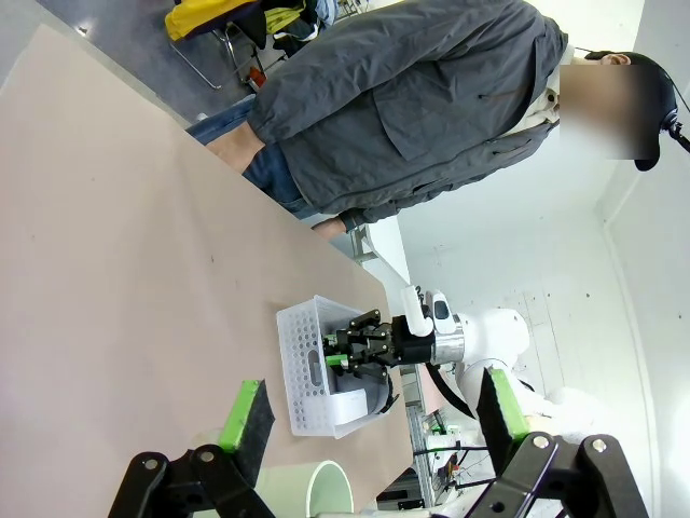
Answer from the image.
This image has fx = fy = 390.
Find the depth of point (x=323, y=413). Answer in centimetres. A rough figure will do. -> 54 centimetres.
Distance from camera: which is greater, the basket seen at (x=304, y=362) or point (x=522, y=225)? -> Point (x=522, y=225).
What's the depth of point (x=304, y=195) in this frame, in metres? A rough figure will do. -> 0.82 metres.
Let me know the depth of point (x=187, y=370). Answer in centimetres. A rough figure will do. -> 39 centimetres.
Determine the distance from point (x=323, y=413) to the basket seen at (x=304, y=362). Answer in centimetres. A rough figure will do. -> 8 centimetres.
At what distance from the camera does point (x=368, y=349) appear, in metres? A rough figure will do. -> 0.61 metres.
